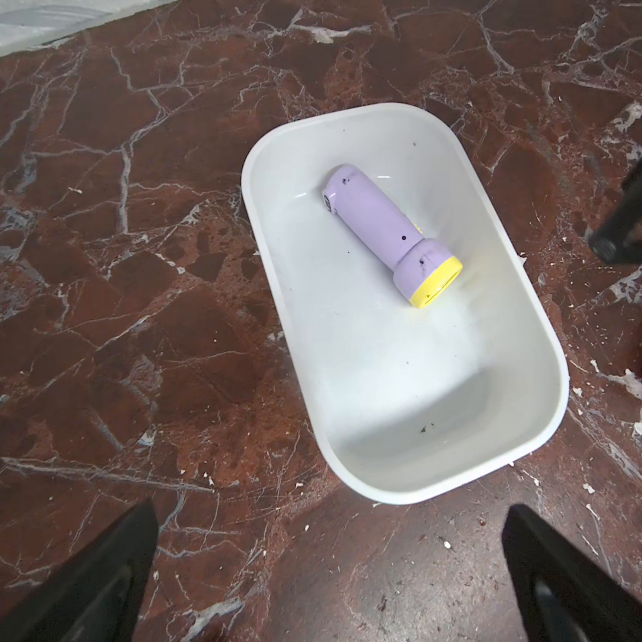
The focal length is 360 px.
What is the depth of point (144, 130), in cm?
32.2
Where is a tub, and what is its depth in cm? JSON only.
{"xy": [385, 375], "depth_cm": 27.8}
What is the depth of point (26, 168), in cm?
30.1
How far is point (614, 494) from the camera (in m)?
0.27
